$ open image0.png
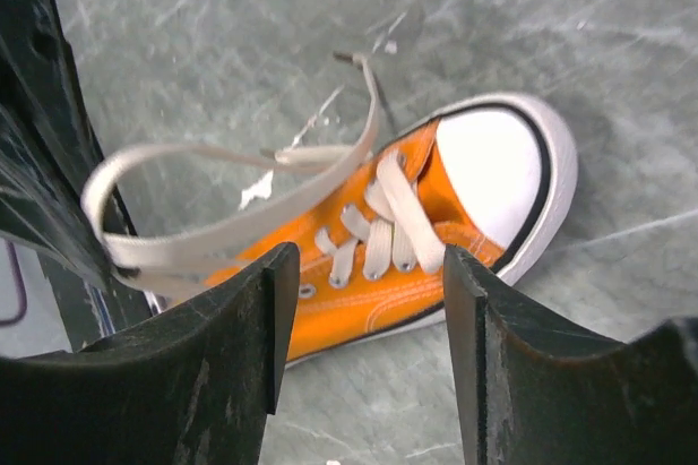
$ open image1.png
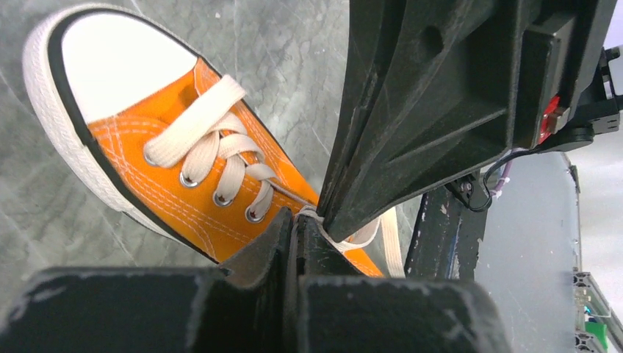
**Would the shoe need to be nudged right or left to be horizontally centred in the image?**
Right.

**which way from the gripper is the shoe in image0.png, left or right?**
Right.

